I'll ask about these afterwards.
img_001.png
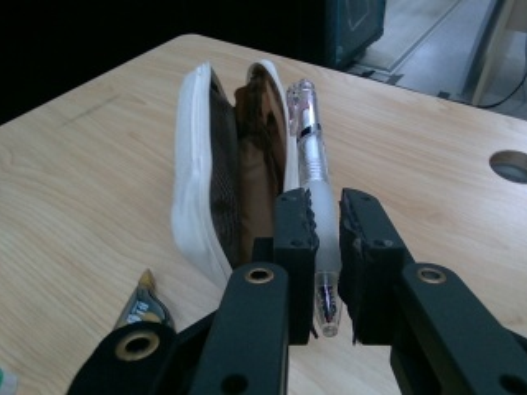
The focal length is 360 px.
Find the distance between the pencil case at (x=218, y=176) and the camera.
0.218 m.
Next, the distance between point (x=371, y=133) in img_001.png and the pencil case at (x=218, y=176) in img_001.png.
0.230 m.
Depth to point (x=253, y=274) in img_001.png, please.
0.072 m.
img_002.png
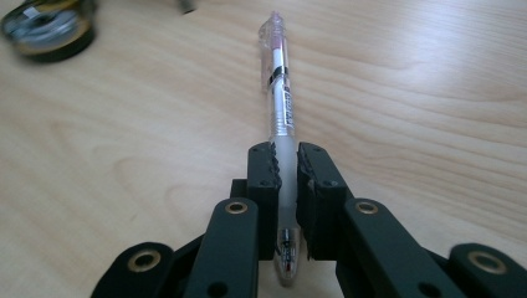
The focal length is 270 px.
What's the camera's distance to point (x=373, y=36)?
0.164 m.
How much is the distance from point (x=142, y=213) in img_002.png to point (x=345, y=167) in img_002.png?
0.088 m.
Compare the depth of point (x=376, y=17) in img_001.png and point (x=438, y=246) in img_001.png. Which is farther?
Point (x=376, y=17) in img_001.png.
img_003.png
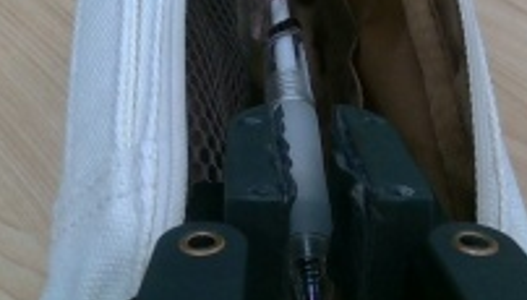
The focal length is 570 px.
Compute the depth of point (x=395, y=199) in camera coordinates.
0.075 m.
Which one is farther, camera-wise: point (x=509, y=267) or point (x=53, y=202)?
Point (x=53, y=202).
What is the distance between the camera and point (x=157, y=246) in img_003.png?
0.069 m.
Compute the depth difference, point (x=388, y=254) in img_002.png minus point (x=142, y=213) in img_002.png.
-0.056 m.
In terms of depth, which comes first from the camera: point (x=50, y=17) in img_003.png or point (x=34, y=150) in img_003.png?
Point (x=34, y=150) in img_003.png.
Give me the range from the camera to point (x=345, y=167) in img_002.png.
0.118 m.
